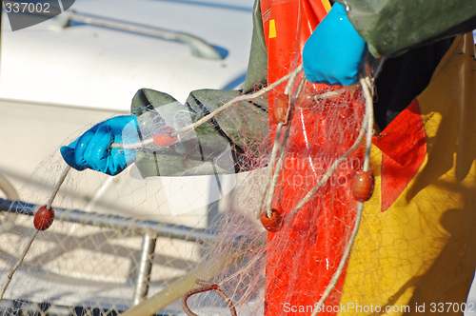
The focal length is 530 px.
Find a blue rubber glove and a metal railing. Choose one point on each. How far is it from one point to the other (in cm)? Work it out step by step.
Blue rubber glove: at (100, 148), depth: about 85.9 cm
Metal railing: at (140, 29), depth: about 137.8 cm
Offset across the image: about 31.8 cm
Depth offset = 137.8 - 85.9 = 51.9 cm
Distance = sqrt(offset across the image^2 + depth offset^2) = sqrt(31.8^2 + 51.9^2) = 60.9 cm
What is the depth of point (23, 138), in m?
1.233
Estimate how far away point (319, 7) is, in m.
0.722
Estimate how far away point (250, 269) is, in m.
0.767
